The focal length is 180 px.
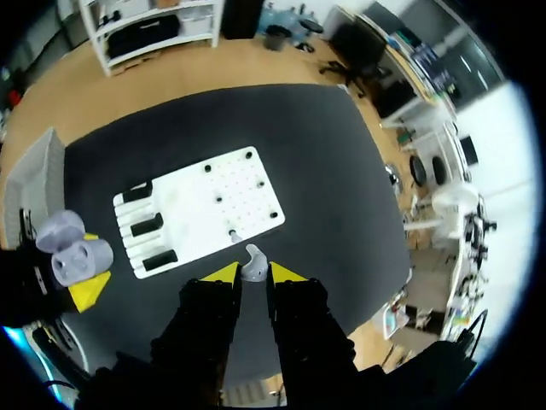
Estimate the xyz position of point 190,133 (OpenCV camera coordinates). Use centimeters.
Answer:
(-14.0, -13.1, 32.4)

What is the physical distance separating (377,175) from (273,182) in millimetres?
312

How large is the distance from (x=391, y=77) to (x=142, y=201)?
7.624 ft

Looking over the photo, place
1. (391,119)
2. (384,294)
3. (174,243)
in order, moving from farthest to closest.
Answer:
(391,119)
(384,294)
(174,243)

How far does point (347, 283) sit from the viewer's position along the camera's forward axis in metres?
0.344

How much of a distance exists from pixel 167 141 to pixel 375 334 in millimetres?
1919

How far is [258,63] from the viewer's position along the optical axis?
1.352 m

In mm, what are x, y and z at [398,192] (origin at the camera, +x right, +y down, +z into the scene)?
(1393, -69, 1442)

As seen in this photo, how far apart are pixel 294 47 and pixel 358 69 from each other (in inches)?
33.98

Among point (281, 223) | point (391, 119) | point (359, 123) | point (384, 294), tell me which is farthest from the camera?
point (391, 119)

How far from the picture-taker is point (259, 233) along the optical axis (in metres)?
0.319

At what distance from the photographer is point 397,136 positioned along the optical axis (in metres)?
1.672

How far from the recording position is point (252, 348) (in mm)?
271

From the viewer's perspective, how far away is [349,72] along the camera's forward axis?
145.0 centimetres

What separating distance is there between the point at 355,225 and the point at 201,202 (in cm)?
33.2

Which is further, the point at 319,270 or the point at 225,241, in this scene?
the point at 319,270

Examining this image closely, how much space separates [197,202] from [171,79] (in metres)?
1.465

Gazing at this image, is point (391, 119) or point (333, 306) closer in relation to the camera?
point (333, 306)

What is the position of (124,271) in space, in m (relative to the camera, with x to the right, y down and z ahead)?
(-0.253, 0.133, 0.245)

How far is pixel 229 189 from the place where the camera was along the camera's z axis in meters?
0.316

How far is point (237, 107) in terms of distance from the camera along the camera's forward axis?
35.9cm

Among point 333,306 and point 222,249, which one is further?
point 333,306

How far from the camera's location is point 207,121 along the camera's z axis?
1.105 ft
